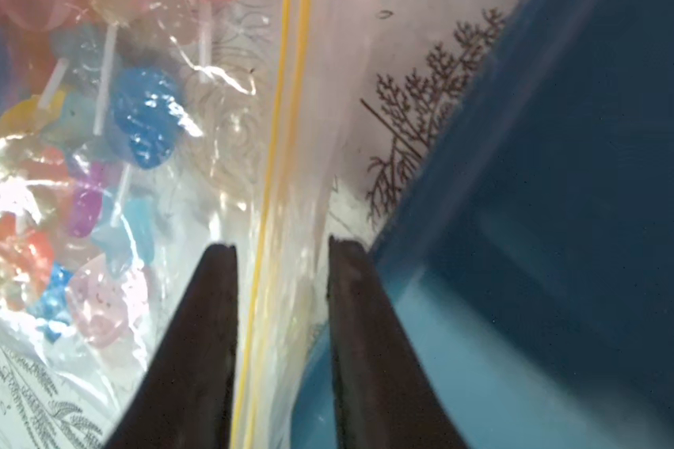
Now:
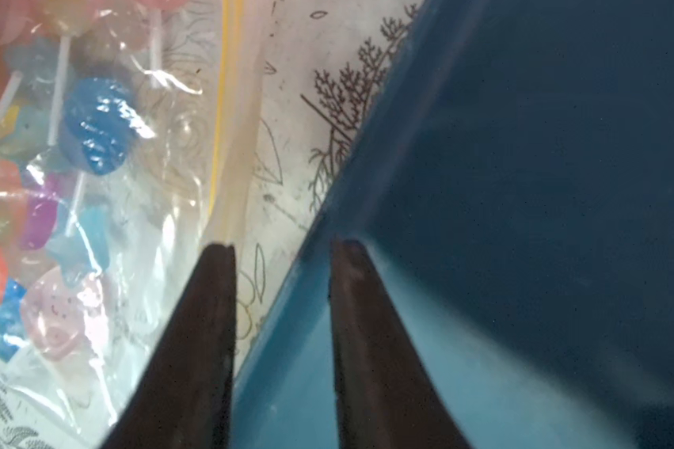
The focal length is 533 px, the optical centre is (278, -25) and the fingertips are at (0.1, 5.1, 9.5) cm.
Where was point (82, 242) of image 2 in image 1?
[126, 234]
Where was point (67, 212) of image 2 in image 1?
[112, 203]
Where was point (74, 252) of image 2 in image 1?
[118, 242]
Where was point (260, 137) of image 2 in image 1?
[321, 141]
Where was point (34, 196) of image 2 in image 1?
[79, 186]
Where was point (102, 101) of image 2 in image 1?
[150, 97]
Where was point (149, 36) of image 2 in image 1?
[198, 29]
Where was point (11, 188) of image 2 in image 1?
[57, 176]
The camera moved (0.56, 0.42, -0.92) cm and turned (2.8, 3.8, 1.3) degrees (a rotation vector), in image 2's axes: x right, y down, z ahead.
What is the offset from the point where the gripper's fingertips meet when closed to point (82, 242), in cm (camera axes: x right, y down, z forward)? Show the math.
In image 1: (126, 234)
Lens distortion: small
With the camera's turn undone = (126, 234) rotated by (-2.8, -3.8, -1.3) degrees = (89, 277)
Parallax in y = 277 − 242 = 35 px
Pixels from centre = 277 − (-25) = 302 px
Depth = (focal length × move down − pixels from centre × move ahead) ÷ parallax = (533 × 0.42 − 302 × (-0.92)) ÷ 35 = (223.86 − (-277.84)) ÷ 35 = 501.7 ÷ 35 = 14.3 cm
Right of the camera ≈ -5.3 cm
Down from the camera ≈ 6.7 cm
Offset = (right, down, depth) − fingertips = (-5.3, 6.7, 14.3) − (0.1, 5.1, 9.5) = (-5.4, 1.6, 4.8) cm
Would closing now pinch that exact spot? no
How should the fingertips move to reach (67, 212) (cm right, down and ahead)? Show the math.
In image 1: (112, 203)
Lens distortion: small
With the camera's turn undone = (112, 203) rotated by (-2.8, -3.8, -1.3) degrees = (74, 245)
Parallax in y = 245 − 212 = 33 px
Pixels from centre = 245 − (-25) = 270 px
Depth = (focal length × move down − pixels from centre × move ahead) ÷ parallax = (533 × 0.42 − 270 × (-0.92)) ÷ 33 = (223.86 − (-248.4)) ÷ 33 = 472.26 ÷ 33 = 14.3 cm
Right of the camera ≈ -5.7 cm
Down from the camera ≈ 5.9 cm
Offset = (right, down, depth) − fingertips = (-5.7, 5.9, 14.3) − (0.1, 5.1, 9.5) = (-5.8, 0.8, 4.8) cm
Would closing now pinch that exact spot? no
